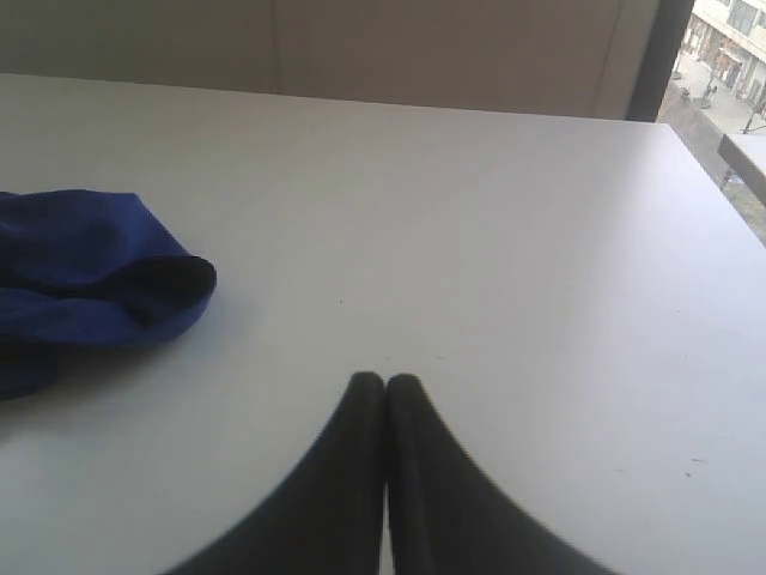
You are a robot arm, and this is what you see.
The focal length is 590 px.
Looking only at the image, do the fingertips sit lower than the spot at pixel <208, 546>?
No.
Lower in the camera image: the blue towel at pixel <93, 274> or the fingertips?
In the camera image, the fingertips appear lower than the blue towel at pixel <93, 274>.
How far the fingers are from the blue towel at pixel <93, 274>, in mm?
That's about 323 millimeters.
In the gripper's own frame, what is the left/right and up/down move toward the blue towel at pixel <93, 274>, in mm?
The gripper should go 184 millimeters left and 65 millimeters down.
